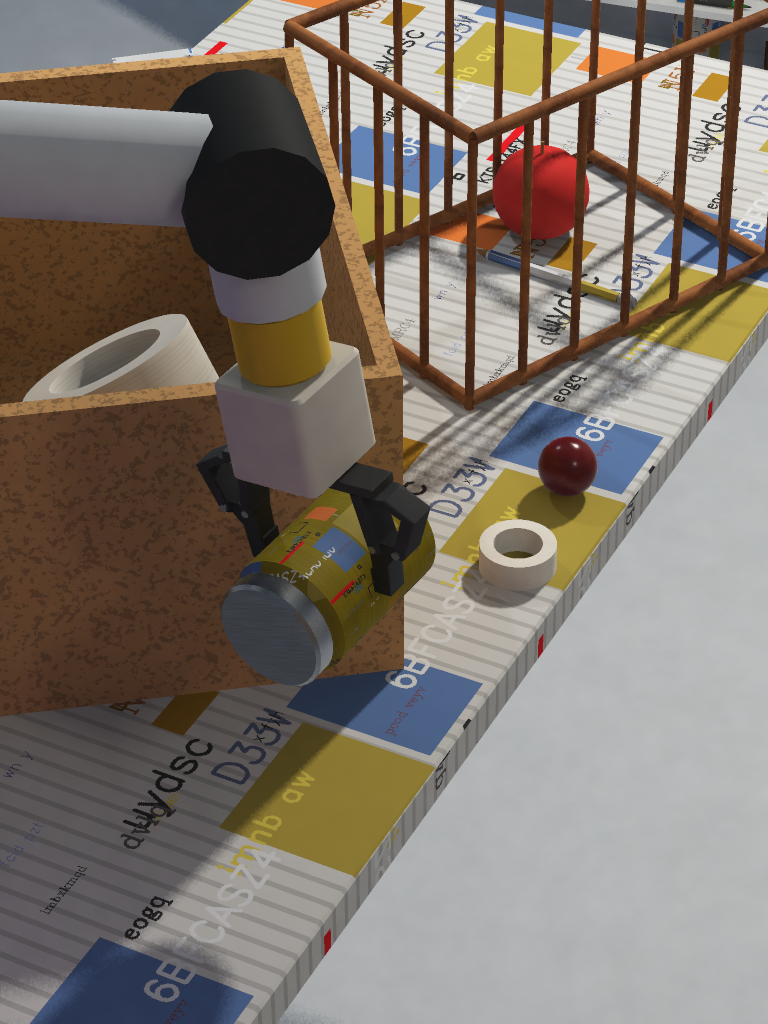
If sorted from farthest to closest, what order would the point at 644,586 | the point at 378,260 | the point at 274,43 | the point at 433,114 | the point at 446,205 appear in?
1. the point at 644,586
2. the point at 274,43
3. the point at 446,205
4. the point at 378,260
5. the point at 433,114

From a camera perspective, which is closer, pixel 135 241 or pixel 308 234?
pixel 308 234

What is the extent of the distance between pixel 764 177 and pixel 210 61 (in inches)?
20.27

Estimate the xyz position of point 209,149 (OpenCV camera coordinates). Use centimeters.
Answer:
(-8.4, -17.4, 134.9)

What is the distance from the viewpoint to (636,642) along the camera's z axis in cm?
312.5

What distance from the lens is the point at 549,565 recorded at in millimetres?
1791

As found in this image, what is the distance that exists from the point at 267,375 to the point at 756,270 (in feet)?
2.43

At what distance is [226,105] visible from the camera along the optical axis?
53.97 inches

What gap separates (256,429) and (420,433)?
48.9cm

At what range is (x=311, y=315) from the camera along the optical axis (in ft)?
4.66

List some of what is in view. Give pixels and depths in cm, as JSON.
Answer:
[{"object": "ball", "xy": [567, 466], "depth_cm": 184.3}]

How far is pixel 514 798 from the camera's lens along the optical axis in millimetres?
2926

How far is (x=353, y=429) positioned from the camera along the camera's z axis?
1467 mm

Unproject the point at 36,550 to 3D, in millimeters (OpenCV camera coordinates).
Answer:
(-202, 22, 1628)

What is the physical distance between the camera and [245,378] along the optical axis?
144.2cm

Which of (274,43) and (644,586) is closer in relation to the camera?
(274,43)

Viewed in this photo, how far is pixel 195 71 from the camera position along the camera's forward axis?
189.5 centimetres

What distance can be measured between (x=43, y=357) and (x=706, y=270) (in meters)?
0.50
